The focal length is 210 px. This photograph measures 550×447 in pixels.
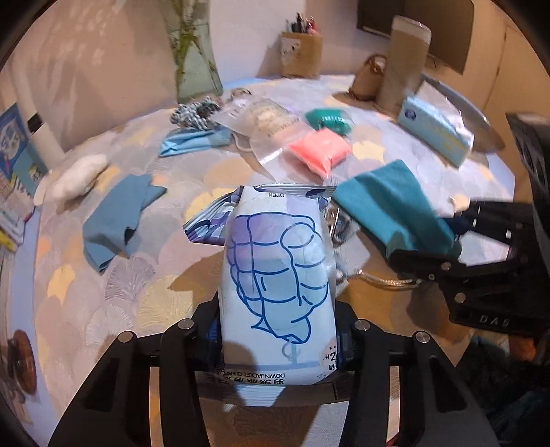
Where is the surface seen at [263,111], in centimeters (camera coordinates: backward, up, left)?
(-20.0, 12.6, 1.0)

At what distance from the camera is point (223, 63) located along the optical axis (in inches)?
13.89

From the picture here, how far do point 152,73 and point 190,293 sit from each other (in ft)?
1.425

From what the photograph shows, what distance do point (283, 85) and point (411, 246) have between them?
14.86 inches

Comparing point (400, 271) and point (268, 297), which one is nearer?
point (268, 297)

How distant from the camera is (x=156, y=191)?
0.191 meters

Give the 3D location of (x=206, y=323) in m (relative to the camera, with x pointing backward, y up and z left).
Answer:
(-0.076, -0.038, 0.027)

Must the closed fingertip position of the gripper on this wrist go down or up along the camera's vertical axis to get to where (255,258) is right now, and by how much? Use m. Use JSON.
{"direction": "up", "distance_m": 0.024}

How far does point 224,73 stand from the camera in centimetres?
37.3

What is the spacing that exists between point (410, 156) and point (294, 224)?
10.12 inches

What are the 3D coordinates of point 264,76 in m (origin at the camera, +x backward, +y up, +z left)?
(-0.422, 0.378, 0.021)

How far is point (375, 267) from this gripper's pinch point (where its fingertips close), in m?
0.084

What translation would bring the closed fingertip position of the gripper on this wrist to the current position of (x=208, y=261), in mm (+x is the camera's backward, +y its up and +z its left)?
(-24, 10, 49)

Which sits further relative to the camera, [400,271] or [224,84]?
[224,84]

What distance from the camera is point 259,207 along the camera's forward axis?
0.083 meters

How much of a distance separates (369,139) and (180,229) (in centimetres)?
26.0

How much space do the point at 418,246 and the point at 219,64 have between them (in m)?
0.491

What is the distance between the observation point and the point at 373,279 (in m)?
0.145

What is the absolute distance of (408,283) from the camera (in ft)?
0.464

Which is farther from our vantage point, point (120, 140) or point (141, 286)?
point (120, 140)

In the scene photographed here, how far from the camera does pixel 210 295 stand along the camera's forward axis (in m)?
0.140

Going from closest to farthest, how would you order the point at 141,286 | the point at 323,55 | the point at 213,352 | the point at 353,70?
the point at 213,352 → the point at 141,286 → the point at 323,55 → the point at 353,70

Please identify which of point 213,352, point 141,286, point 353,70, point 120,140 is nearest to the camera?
point 213,352

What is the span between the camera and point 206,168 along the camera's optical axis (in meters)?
0.213

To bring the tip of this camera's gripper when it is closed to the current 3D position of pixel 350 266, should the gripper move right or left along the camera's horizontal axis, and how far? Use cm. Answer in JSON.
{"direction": "right", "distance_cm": 6.0}

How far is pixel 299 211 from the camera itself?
87 mm

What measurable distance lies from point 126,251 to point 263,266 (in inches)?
5.94
